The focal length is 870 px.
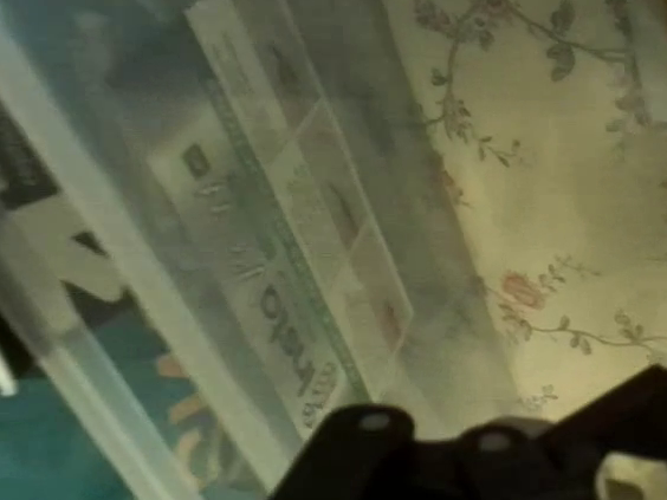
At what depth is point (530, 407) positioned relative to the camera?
502 millimetres

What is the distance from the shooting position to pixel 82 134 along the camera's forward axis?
21.7 centimetres

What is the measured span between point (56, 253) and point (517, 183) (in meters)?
0.258

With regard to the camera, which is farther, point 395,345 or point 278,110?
point 395,345

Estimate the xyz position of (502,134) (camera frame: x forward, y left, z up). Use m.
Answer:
(0.397, -0.078, 0.054)

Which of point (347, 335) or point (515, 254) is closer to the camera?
point (347, 335)

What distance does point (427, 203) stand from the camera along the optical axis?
0.404 m

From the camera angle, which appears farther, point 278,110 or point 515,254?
point 515,254

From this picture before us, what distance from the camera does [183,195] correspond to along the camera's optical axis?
248 millimetres

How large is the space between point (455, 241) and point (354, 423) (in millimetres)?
309

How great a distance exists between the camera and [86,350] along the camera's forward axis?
0.201 metres

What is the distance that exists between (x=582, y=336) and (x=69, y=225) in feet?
1.029

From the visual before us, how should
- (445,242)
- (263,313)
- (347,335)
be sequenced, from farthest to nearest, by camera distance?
1. (445,242)
2. (347,335)
3. (263,313)

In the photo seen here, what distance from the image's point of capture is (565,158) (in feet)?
1.284

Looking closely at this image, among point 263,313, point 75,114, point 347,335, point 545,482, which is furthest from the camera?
point 347,335

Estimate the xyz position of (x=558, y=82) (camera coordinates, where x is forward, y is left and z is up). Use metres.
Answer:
(0.370, -0.097, 0.074)

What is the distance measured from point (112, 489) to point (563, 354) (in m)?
0.259

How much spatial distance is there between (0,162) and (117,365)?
51 millimetres

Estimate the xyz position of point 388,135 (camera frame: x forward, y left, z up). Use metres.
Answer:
(0.372, -0.024, 0.049)

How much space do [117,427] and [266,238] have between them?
0.092m

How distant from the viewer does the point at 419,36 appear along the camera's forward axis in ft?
1.258

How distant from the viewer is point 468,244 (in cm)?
44.4

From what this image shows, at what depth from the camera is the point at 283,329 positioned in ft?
0.933
